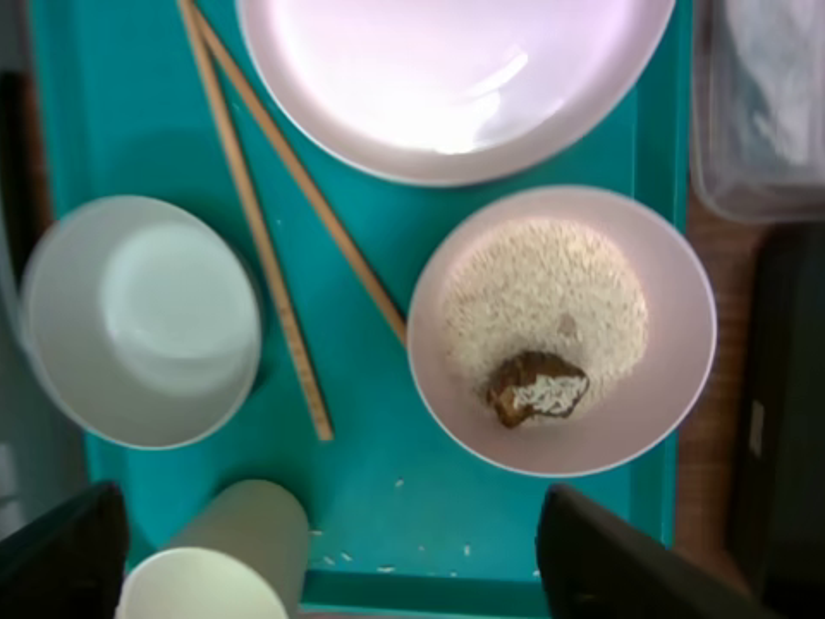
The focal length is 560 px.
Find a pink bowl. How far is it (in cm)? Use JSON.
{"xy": [578, 447], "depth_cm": 24.6}
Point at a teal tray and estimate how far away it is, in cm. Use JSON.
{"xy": [131, 136], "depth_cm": 29.4}
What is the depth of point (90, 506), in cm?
8.3
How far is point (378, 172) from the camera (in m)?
0.255
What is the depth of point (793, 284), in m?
0.218
